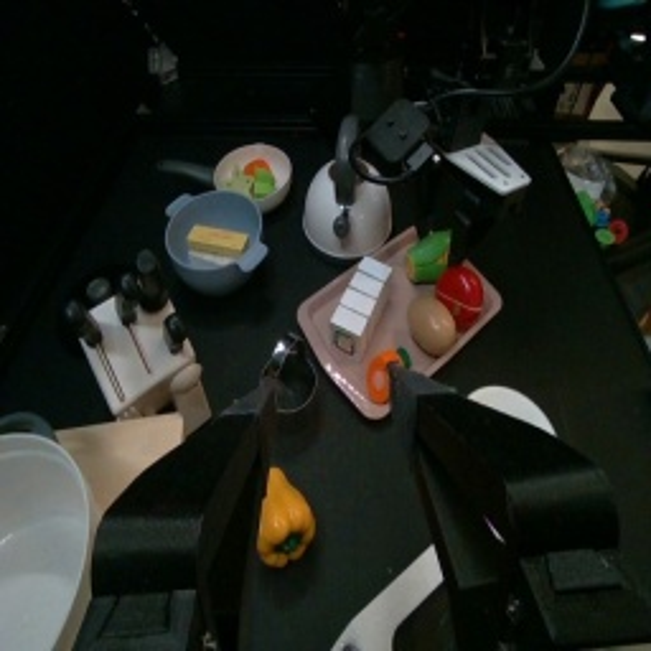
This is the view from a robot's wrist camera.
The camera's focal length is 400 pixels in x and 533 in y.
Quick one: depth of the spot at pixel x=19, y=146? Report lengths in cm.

27.7 centimeters.

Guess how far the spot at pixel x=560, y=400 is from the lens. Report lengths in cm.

24.8 centimeters.

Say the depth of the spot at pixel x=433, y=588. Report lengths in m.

0.194 meters.

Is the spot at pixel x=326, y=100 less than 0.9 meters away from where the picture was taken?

Yep.

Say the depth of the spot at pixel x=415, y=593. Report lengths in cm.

19.3 centimeters.

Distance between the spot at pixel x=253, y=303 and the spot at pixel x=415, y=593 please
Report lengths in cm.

17.1 centimeters.

